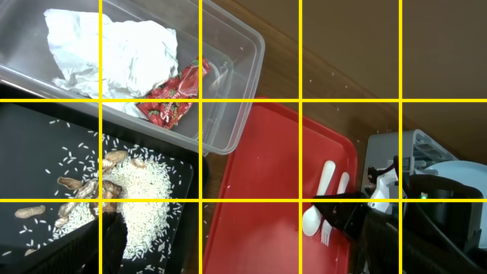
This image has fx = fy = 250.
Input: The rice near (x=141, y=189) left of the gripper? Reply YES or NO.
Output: YES
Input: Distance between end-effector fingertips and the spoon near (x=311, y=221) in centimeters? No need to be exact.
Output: 40cm
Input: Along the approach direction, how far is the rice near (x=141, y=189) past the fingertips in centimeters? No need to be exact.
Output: 20cm
